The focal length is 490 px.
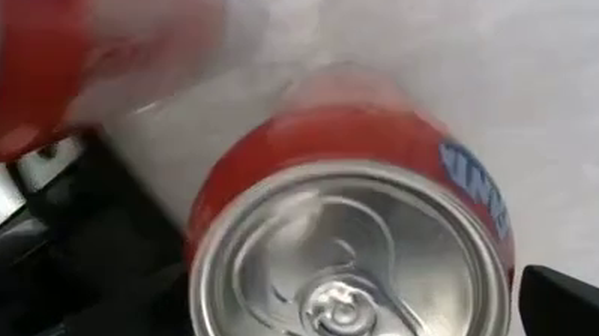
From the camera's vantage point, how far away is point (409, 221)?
8.6 cm

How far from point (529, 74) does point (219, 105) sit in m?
0.125

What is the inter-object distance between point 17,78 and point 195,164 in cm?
13.2

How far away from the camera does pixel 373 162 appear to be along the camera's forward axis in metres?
0.082

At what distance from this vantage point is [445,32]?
19.2cm

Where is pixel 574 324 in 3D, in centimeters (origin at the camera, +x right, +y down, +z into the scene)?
(4.8, 2.7, 8.2)

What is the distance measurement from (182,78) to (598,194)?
0.180 metres

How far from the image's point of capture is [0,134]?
90 millimetres

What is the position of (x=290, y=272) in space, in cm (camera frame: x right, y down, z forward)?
(-0.2, 2.0, 9.0)

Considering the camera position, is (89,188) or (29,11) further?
(89,188)

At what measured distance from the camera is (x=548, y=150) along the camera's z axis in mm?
201

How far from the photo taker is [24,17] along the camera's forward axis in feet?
0.268

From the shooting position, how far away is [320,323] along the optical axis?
90 mm

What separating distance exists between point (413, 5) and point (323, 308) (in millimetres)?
139

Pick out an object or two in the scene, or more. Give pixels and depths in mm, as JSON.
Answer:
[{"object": "red can", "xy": [349, 302], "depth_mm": 88}]

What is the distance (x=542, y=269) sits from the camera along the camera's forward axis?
0.098m

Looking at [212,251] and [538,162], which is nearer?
[212,251]

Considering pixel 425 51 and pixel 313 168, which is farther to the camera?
pixel 425 51
